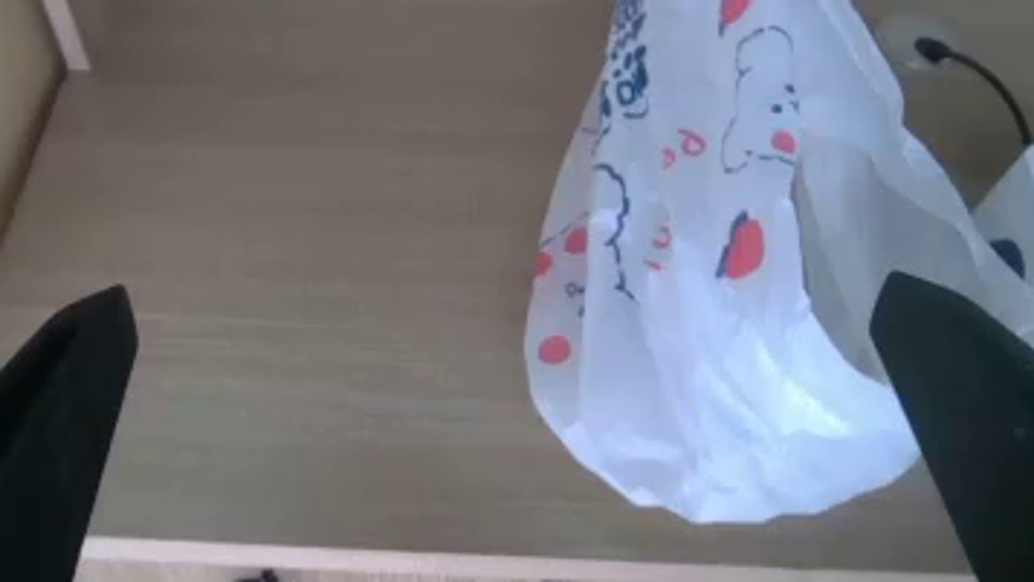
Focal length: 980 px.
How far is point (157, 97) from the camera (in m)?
0.604
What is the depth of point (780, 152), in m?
0.382
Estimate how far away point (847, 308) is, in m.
0.500
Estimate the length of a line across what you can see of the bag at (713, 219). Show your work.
Real size: about 25.1 cm
Edge pixels: (612, 32), (860, 490)
Apparent size = sqrt((860 - 612)^2 + (490 - 32)^2) = 521 px
